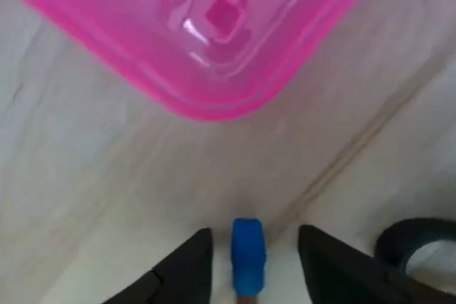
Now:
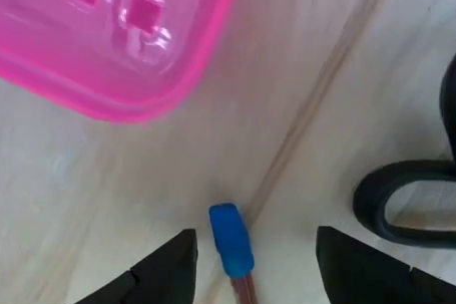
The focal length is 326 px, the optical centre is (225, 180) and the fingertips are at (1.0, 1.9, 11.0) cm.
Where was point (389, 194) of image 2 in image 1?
[415, 248]
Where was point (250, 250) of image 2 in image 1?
[263, 270]
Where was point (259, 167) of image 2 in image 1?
[290, 188]
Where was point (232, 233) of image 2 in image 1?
[250, 248]
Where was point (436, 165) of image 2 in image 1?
out of view
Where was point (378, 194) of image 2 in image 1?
[403, 245]
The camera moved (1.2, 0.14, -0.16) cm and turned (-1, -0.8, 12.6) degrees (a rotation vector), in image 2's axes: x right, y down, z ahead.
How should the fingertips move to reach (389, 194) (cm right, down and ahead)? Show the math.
Match in image 1: (415, 248)
Lens distortion: small
Without the rotation = (415, 248) rotated by (1, 0.8, -12.6) degrees = (430, 199)
Parallax in x = 430 − 389 = 41 px
Pixels from centre = 430 − 225 = 205 px
Depth = (focal length × move right − pixels from centre × move ahead) ÷ parallax = (326 × 1.2 − 205 × (-0.16)) ÷ 41 = (391.2 − (-32.8)) ÷ 41 = 424 ÷ 41 = 10.3 cm
Right of the camera = (x − centre x) × depth ÷ focal length = (389 − 225) × 10.3 ÷ 326 = 5.2 cm
Down from the camera = (y − centre y) × depth ÷ focal length = (194 − 180) × 10.3 ÷ 326 = 0.4 cm
From the fingertips = (right, down, depth) − fingertips = (5.2, 0.4, 10.3) − (1.0, 1.9, 11.0) = (4.2, -1.5, -0.7) cm
Is that point where the fingertips would close? maybe
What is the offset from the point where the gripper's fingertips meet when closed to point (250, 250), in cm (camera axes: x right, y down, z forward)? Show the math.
Match in image 1: (263, 270)
Lens distortion: small
Without the rotation = (263, 270) rotated by (1, 0.8, -12.6) degrees = (285, 253)
Parallax in x = 285 − 250 = 35 px
Pixels from centre = 285 − 225 = 60 px
Depth = (focal length × move right − pixels from centre × move ahead) ÷ parallax = (326 × 1.2 − 60 × (-0.16)) ÷ 35 = (391.2 − (-9.6)) ÷ 35 = 400.8 ÷ 35 = 11.5 cm
Right of the camera = (x − centre x) × depth ÷ focal length = (250 − 225) × 11.5 ÷ 326 = 0.9 cm
Down from the camera = (y − centre y) × depth ÷ focal length = (250 − 180) × 11.5 ÷ 326 = 2.5 cm
From the fingertips = (right, down, depth) − fingertips = (0.9, 2.5, 11.5) − (1.0, 1.9, 11.0) = (-0.1, 0.6, 0.5) cm
Is that point where the fingertips would close? yes
